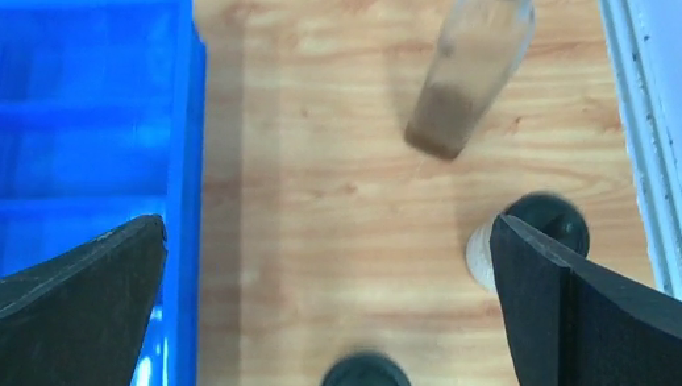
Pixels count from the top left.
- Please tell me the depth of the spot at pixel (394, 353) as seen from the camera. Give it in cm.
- I'd estimate 47 cm.
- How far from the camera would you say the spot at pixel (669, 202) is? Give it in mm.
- It's roughly 558 mm from the lens.
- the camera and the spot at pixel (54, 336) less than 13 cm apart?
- yes
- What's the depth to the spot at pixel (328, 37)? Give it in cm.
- 54 cm or so.
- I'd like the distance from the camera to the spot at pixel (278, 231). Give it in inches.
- Roughly 20 in.
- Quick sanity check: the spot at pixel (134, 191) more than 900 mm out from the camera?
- no
